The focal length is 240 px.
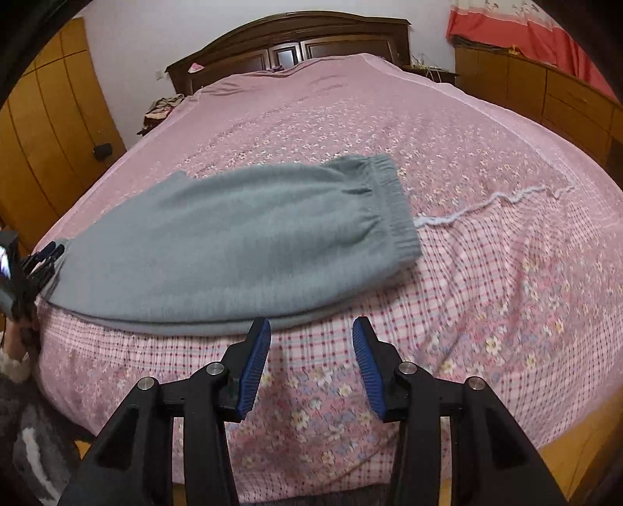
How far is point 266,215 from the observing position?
0.695 ft

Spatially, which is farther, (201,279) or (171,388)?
(201,279)

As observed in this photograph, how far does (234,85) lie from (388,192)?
1.766 metres

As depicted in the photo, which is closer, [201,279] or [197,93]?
[201,279]

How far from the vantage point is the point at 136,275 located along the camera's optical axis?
0.683ft

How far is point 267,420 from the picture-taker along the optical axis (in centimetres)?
12.8

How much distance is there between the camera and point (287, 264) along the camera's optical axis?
17.1 cm

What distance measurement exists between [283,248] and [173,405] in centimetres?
13.2

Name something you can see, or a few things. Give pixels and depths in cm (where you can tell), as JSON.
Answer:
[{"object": "pink flowered bed", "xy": [468, 155]}, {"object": "wooden dresser", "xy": [546, 93]}, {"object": "elastic waistband", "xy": [394, 206], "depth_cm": 17.1}, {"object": "dark wooden headboard", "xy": [291, 43]}]

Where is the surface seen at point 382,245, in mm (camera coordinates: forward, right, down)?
(155, 48, -12)

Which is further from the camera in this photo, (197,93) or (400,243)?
(197,93)

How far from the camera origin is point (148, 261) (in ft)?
0.713

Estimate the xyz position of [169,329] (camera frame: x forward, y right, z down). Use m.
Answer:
(0.171, -0.119, 0.056)

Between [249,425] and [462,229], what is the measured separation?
0.215 meters

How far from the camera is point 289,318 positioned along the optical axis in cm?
15.8

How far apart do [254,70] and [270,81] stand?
64.9 centimetres

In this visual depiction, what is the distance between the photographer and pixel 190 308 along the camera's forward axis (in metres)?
0.169

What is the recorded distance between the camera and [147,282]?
198 millimetres
